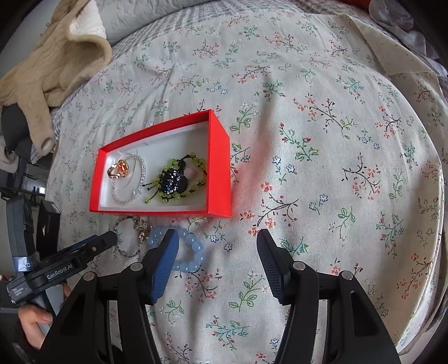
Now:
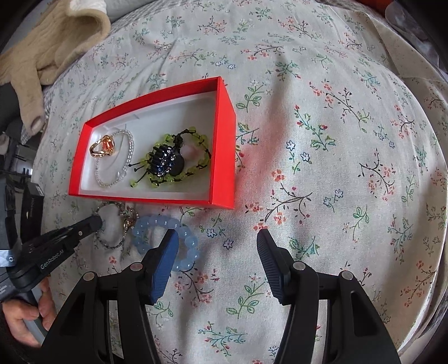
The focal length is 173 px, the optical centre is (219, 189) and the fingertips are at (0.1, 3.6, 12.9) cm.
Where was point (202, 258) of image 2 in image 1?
[207, 260]
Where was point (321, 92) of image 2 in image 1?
[305, 107]
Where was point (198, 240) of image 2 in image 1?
[203, 245]
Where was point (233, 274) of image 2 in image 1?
[233, 272]
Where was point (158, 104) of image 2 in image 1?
[162, 133]
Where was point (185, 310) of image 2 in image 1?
[194, 307]
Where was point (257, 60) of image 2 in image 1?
[247, 83]
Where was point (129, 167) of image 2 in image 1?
[143, 187]
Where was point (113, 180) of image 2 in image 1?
[130, 198]
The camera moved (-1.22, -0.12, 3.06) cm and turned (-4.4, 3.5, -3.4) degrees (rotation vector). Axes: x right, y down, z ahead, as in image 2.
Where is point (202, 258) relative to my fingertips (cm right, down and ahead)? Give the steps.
Match in image 1: (207, 260)
Lens distortion: too large to triangulate
Estimated depth ≈ 14.7 cm
Right of the camera ≈ -1.5 cm
Down from the camera ≈ 6.2 cm
Offset = (right, down, depth) - fingertips = (-1.5, 6.2, 14.7) - (0.1, 3.6, 12.9) = (-1.6, 2.6, 1.8) cm
Between the fingers? no
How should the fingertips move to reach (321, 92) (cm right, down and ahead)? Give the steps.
Match in image 1: (305, 107)
Lens distortion: too large to triangulate
Estimated depth ≈ 14.5 cm
Right of the camera ≈ 11.5 cm
Down from the camera ≈ -10.8 cm
Offset = (right, down, depth) - fingertips = (11.5, -10.8, 14.5) - (0.1, 3.6, 12.9) = (11.4, -14.4, 1.6) cm
Between the fingers? no
